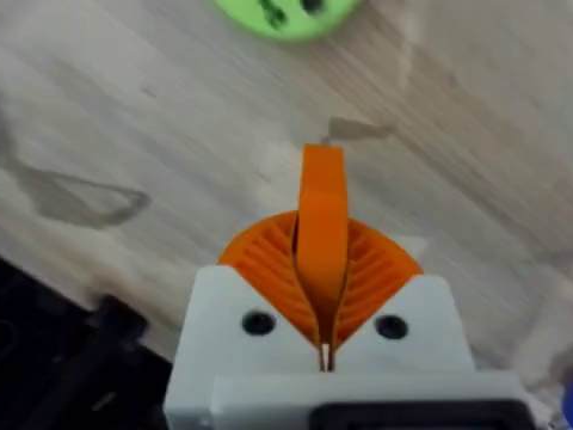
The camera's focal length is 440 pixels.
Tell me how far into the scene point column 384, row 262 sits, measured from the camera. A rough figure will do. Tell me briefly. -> Around 16 cm.
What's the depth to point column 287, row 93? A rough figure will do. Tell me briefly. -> 25 cm, roughly.
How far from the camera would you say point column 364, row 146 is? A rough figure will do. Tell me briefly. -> I'd estimate 26 cm.
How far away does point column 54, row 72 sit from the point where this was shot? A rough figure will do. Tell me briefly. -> Close to 28 cm.
